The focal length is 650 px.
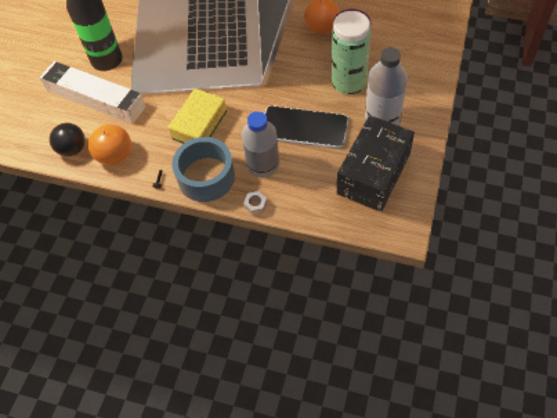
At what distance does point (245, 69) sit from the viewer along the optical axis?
3.877 ft

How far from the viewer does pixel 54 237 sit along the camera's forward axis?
208.7cm

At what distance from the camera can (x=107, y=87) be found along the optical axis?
1.143 metres

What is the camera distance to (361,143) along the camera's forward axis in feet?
3.359

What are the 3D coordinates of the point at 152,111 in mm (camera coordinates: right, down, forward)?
(-222, -174, 1162)

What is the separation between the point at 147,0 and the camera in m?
1.284

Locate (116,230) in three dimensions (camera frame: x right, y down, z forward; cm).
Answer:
(-50.4, 6.3, 208.5)

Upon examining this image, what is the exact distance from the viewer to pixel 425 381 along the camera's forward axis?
1.799 metres

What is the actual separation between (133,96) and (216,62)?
0.545ft

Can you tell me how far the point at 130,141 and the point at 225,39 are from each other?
11.21 inches

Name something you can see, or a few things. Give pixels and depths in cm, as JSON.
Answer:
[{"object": "bottle", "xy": [89, 17], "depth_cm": 109.9}, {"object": "box", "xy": [93, 92], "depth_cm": 114.0}, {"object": "phone", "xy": [308, 126], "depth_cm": 111.6}]

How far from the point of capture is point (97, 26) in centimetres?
112.3

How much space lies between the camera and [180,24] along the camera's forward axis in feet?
4.092
